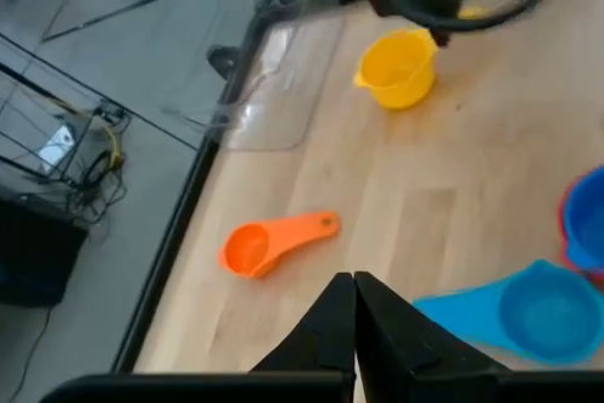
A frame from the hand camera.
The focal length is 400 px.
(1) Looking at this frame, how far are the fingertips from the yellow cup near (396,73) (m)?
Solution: 0.376 m
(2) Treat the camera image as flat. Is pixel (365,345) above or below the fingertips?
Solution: below
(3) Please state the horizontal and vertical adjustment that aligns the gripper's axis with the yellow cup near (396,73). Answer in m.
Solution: right by 0.070 m, up by 0.062 m
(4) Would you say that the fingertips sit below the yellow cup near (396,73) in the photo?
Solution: yes
